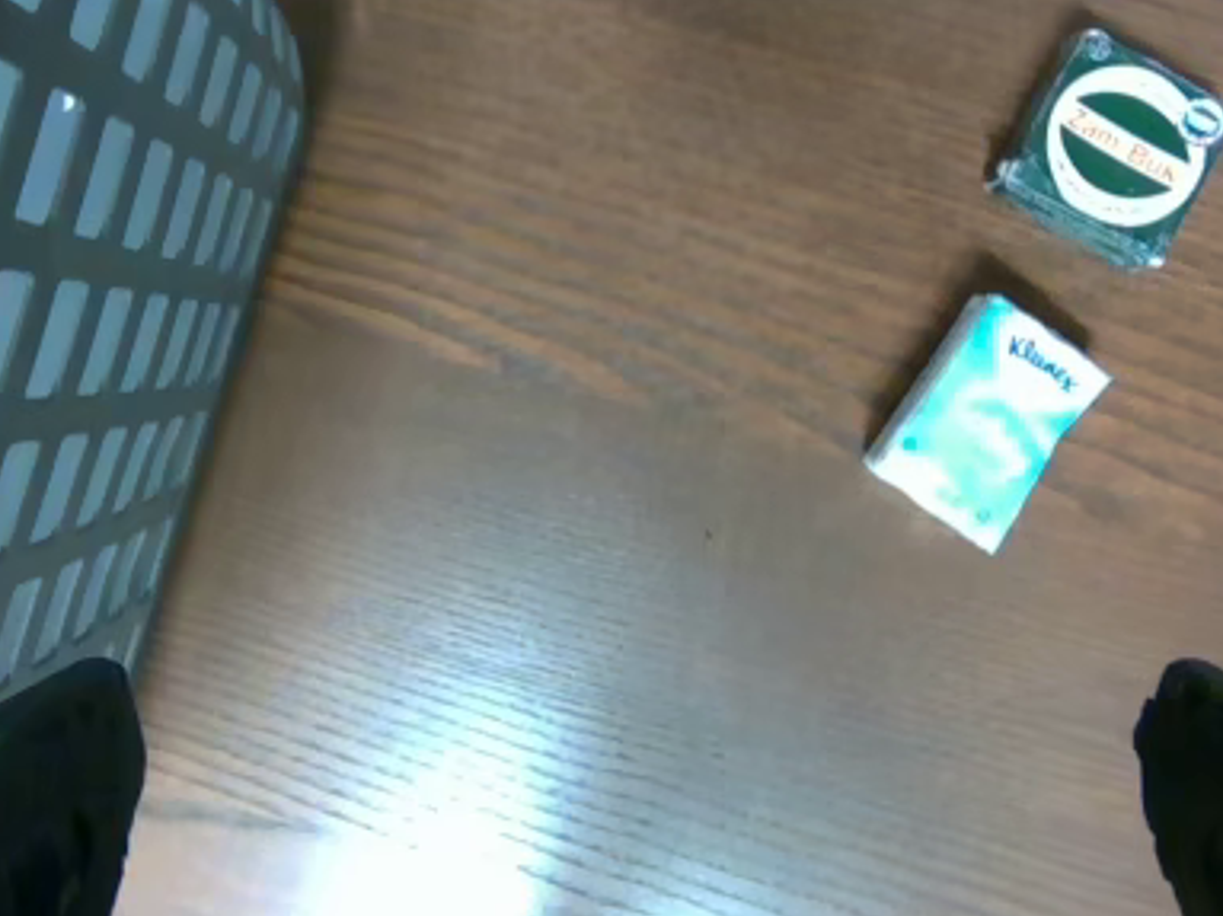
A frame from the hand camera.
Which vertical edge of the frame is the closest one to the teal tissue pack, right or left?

right

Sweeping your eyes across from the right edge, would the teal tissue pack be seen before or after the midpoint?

before

